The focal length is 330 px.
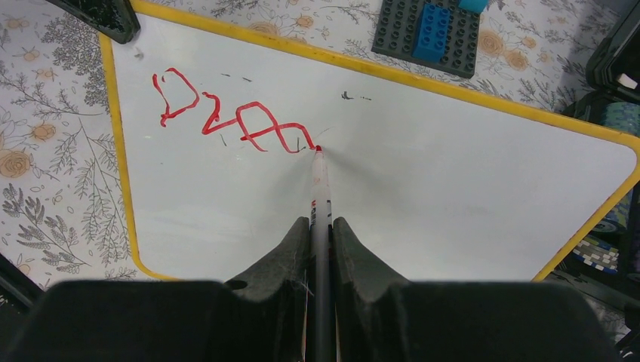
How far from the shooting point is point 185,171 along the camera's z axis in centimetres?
20.9

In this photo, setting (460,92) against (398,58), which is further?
(398,58)

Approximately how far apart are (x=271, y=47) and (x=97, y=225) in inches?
10.10

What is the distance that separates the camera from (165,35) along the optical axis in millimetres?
162

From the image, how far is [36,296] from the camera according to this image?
0.281 m

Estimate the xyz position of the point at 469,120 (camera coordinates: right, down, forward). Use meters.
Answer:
(0.077, -0.034, 0.170)

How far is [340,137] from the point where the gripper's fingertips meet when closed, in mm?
57

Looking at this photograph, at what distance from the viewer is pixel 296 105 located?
6.92 inches

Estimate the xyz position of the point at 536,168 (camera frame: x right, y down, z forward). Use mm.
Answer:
(120, -9, 182)

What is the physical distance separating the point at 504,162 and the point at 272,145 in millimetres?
132

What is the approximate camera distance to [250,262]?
0.250m

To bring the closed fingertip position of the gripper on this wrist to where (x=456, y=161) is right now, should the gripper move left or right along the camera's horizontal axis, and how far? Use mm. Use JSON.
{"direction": "right", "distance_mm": 76}

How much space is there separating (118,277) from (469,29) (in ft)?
1.570

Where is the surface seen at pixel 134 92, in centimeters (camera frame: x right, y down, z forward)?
(-10.6, -5.2, 18.1)

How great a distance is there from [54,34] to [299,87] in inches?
14.03

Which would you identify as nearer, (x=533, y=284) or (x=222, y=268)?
(x=533, y=284)

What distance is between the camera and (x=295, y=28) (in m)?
0.392

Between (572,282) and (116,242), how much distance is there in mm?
424

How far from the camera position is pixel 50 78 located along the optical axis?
0.339 meters

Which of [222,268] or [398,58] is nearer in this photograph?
[222,268]

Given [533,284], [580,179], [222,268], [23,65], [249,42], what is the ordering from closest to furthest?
[533,284] < [249,42] < [580,179] < [222,268] < [23,65]

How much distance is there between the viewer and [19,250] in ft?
0.950

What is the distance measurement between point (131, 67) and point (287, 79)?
85mm

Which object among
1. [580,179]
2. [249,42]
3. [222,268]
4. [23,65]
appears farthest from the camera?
[23,65]

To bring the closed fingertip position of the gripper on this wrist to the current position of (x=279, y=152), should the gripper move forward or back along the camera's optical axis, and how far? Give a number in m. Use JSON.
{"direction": "forward", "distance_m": 0.044}

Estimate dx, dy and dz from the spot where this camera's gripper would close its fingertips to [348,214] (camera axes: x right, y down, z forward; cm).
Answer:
(1.7, 0.1, 6.3)

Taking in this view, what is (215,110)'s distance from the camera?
0.183 metres
